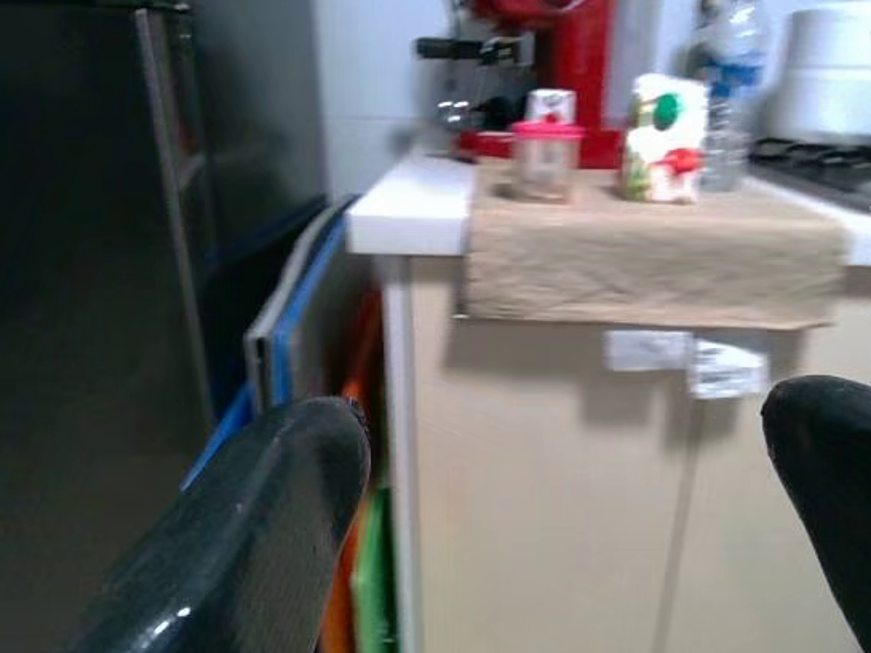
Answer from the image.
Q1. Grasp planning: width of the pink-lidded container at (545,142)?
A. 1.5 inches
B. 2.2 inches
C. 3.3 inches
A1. B. 2.2 inches

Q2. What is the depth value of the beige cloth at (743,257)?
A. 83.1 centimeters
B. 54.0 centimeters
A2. B. 54.0 centimeters

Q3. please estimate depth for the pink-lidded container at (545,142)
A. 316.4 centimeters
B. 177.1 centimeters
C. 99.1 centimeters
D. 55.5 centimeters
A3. D. 55.5 centimeters

